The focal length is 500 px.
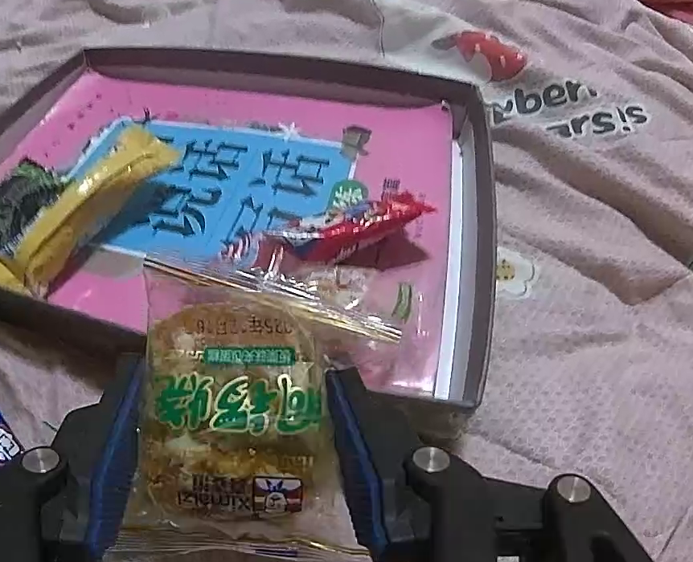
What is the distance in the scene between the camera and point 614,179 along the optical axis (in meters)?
0.260

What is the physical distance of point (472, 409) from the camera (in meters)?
0.159

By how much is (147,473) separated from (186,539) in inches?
0.72

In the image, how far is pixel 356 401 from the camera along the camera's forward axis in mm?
98

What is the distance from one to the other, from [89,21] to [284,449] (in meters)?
0.484

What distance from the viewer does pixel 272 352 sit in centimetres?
9.9

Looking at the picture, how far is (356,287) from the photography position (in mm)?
179

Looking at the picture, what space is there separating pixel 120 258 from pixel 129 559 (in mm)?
143

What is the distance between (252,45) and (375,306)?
0.985ft

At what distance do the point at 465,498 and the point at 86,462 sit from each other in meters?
0.064

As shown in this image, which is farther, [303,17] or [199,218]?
[303,17]

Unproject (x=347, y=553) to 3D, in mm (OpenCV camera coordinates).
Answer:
(3, 65, 105)

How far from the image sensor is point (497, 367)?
0.662 ft

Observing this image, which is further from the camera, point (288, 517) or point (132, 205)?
point (132, 205)

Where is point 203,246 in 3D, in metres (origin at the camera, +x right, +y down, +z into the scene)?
(-0.069, -0.016, 0.232)

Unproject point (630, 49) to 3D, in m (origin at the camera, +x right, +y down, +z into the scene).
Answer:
(0.297, -0.213, 0.394)

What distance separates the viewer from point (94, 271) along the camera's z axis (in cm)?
21.6

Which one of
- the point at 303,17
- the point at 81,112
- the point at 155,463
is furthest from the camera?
the point at 303,17

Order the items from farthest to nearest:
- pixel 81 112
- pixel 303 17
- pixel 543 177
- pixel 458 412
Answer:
pixel 303 17 → pixel 81 112 → pixel 543 177 → pixel 458 412

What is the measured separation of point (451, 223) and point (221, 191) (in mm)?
124

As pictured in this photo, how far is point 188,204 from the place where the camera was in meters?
0.251

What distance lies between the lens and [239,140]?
0.289 m
